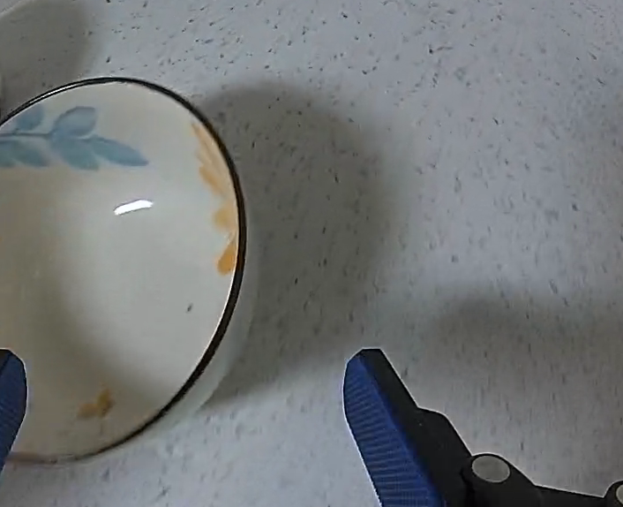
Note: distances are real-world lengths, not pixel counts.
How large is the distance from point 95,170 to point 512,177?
0.158 m

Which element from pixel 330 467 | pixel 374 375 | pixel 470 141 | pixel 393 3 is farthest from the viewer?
pixel 393 3

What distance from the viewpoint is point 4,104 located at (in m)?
0.265

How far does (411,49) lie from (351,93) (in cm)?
3.5

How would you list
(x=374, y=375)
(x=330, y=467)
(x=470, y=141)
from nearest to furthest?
1. (x=374, y=375)
2. (x=330, y=467)
3. (x=470, y=141)

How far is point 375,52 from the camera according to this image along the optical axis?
22.6cm

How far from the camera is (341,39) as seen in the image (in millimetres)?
233

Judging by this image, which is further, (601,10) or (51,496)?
(601,10)

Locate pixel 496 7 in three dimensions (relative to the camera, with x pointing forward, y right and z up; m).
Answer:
(0.222, 0.091, 0.108)

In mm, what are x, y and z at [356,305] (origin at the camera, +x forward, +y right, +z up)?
(192, 16, -18)

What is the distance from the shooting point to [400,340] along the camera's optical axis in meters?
0.185

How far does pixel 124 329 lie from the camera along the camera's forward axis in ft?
0.627

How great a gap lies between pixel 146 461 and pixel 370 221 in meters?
0.121

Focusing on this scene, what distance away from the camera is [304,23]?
24.0cm

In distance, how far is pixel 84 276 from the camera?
19.5cm

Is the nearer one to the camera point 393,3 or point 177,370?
point 177,370

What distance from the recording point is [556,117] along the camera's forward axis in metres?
0.200

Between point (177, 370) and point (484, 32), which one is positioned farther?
point (484, 32)

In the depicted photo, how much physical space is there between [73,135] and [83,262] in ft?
0.164

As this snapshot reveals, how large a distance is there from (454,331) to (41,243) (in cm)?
15.6

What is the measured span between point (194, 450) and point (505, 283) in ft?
0.407

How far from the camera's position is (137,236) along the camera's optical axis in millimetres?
199

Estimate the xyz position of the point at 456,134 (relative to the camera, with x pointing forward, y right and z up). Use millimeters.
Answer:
(206, 59, 45)
